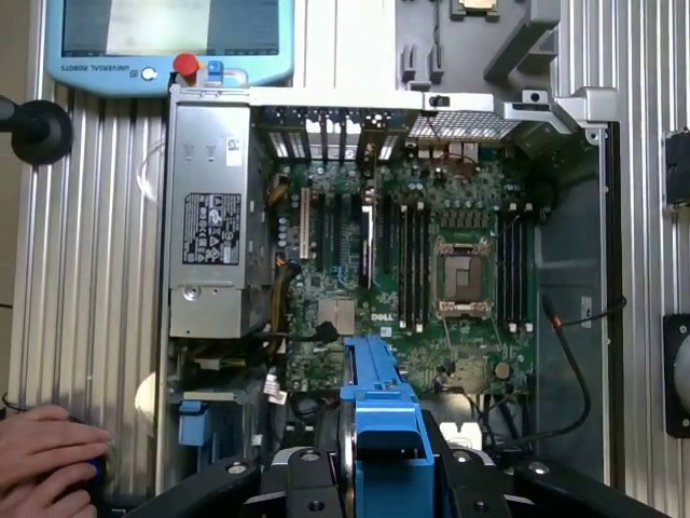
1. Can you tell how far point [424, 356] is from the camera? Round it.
53cm
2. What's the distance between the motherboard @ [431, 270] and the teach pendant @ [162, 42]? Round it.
44cm
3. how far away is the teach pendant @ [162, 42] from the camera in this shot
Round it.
52cm
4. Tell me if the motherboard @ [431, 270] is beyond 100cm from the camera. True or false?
false
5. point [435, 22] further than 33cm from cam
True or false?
true
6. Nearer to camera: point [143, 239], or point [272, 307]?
point [272, 307]
